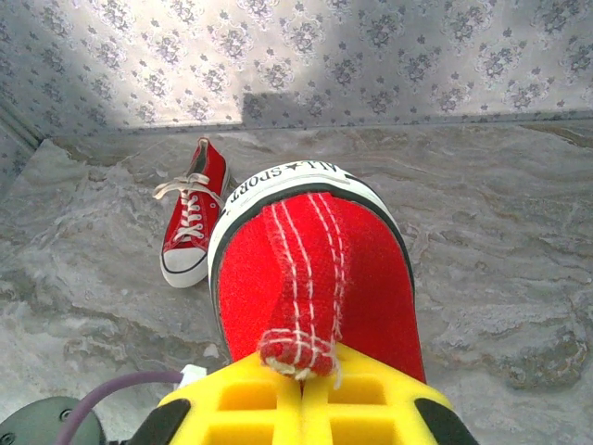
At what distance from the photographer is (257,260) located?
0.295 ft

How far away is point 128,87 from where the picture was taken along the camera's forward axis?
68.1 cm

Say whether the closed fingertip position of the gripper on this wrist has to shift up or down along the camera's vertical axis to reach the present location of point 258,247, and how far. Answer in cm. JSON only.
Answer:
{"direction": "up", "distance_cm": 2.9}

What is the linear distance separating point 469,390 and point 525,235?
0.742ft

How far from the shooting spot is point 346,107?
25.56 inches

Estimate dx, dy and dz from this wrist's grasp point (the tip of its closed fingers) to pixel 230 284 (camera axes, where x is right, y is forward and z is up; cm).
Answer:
(-1.9, 0.5, 1.9)

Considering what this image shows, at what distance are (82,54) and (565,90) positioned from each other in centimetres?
81.4

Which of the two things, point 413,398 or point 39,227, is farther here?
point 39,227

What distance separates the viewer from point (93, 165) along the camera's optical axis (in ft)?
2.39

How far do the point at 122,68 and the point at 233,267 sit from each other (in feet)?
2.27

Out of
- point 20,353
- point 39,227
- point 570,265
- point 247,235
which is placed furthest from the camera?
point 39,227

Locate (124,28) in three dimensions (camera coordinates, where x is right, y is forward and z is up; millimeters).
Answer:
(-282, 583, 317)

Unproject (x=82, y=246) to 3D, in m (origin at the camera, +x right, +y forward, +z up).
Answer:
(-0.371, 0.617, -0.040)

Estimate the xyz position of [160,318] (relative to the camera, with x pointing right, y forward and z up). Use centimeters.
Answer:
(-19.7, 51.8, -13.7)

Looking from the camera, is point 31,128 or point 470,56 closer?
point 470,56

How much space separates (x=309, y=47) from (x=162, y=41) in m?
0.24

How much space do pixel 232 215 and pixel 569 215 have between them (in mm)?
557

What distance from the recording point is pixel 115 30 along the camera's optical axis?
0.59m

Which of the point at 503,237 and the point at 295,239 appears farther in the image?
the point at 503,237

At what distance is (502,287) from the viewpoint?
1.509 feet

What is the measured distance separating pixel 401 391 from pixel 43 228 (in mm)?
763

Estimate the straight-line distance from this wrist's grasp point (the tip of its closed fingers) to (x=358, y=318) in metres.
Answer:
0.02

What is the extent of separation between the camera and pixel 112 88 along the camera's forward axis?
689mm

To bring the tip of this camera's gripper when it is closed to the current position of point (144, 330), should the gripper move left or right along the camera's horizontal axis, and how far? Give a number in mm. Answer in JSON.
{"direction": "left", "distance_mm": 220}

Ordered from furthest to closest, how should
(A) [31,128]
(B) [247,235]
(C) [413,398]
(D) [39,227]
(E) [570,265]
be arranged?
1. (A) [31,128]
2. (D) [39,227]
3. (E) [570,265]
4. (B) [247,235]
5. (C) [413,398]

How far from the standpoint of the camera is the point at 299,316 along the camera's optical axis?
6.5cm

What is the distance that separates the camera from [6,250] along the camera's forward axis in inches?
25.22
